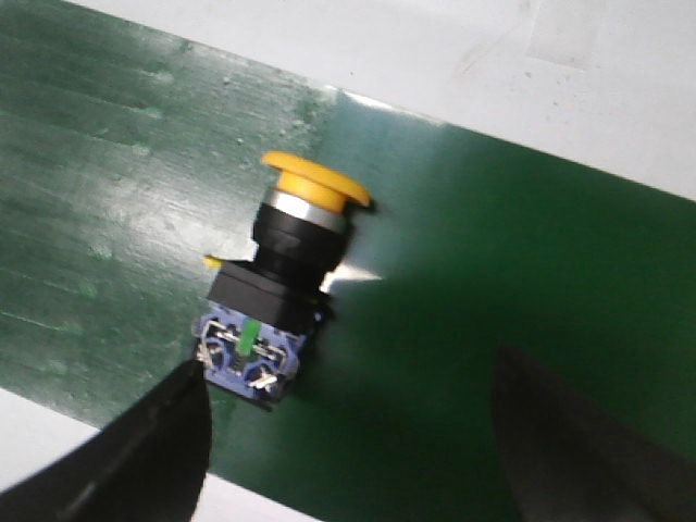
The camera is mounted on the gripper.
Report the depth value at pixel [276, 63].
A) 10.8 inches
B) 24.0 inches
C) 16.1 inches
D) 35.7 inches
A) 10.8 inches
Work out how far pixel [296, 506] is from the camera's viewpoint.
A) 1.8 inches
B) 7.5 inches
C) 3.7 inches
B) 7.5 inches
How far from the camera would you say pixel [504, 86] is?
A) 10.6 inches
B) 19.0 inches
A) 10.6 inches
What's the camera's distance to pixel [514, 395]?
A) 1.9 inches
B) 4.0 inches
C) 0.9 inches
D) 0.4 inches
B) 4.0 inches
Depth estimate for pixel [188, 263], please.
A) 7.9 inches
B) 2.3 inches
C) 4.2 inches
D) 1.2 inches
A) 7.9 inches
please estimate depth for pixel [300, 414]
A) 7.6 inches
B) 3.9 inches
A) 7.6 inches
